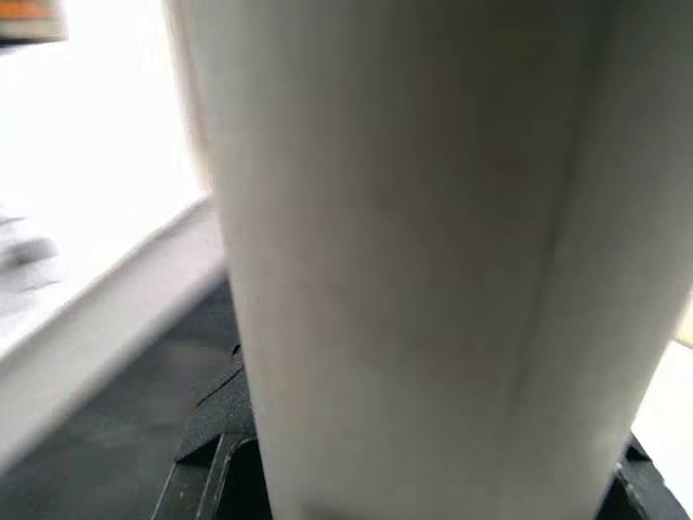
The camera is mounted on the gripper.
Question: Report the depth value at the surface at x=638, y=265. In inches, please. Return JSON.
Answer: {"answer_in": 1.7}

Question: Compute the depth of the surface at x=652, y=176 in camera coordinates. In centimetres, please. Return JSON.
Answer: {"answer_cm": 3.9}

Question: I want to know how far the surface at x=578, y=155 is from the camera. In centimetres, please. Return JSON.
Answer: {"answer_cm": 3.7}

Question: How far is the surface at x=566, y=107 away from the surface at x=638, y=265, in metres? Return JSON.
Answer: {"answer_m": 0.019}

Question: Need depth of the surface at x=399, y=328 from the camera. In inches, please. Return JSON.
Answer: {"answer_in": 1.8}

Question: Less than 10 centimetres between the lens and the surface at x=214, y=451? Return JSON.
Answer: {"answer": true}

